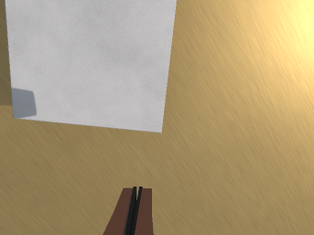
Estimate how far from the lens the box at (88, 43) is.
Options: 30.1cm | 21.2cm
21.2cm
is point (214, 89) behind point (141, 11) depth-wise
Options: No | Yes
Yes
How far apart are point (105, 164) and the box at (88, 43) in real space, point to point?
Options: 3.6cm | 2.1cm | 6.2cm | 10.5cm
10.5cm
